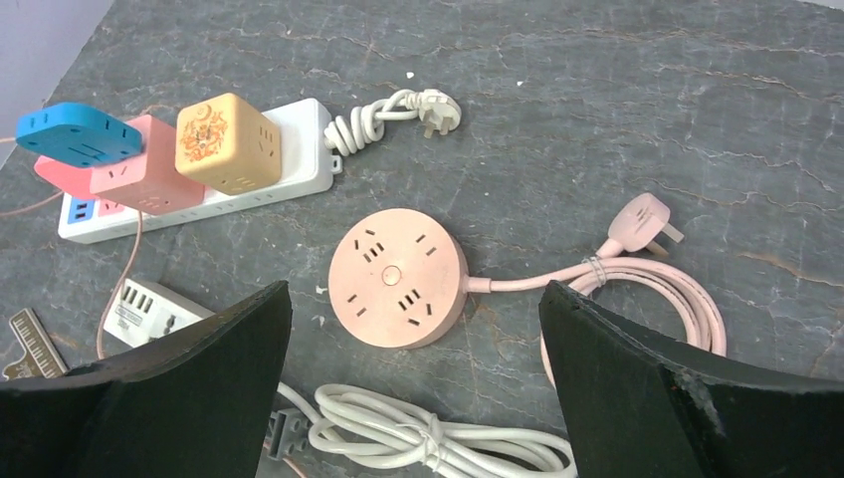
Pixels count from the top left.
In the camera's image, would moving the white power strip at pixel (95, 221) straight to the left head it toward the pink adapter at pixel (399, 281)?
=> no
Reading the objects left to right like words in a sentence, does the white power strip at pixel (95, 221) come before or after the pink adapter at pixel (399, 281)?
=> before
